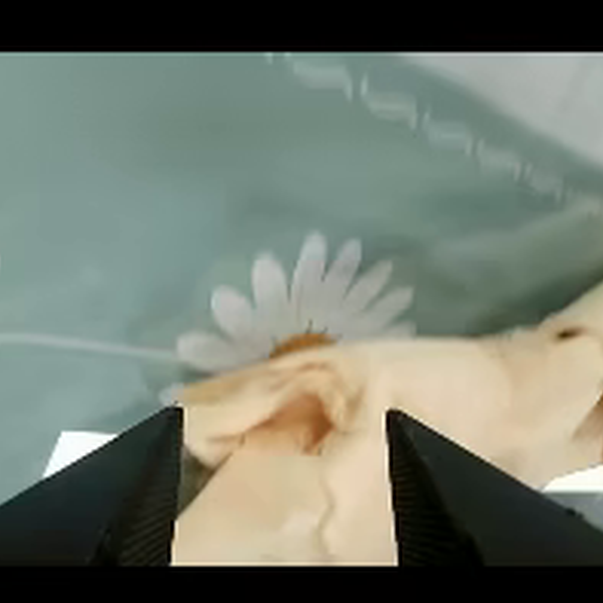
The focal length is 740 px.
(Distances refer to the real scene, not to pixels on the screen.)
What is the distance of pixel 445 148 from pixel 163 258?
0.404 ft

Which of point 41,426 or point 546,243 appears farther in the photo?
point 546,243

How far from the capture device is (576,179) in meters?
0.34

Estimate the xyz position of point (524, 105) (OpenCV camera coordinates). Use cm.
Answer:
(9.3, -8.2, 30.9)

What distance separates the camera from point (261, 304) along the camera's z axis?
0.892 ft

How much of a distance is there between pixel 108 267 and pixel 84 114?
0.157 ft

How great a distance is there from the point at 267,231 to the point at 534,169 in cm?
13.6

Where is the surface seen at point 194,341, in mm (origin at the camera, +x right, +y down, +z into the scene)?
(-38, 14, 262)

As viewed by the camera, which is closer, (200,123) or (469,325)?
(200,123)

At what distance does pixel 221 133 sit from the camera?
23.9cm

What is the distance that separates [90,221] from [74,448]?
8.1cm

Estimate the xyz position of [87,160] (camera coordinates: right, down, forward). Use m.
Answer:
(-0.063, -0.042, 0.219)

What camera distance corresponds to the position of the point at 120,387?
0.25m

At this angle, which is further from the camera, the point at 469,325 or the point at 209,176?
the point at 469,325

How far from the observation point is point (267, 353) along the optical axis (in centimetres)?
28.2

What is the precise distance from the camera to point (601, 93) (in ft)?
1.09

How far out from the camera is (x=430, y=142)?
28.8 centimetres

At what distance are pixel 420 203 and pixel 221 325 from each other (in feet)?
0.31

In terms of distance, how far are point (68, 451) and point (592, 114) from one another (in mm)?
265

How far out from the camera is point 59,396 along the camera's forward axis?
0.24 metres

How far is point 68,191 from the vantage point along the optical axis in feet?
0.72
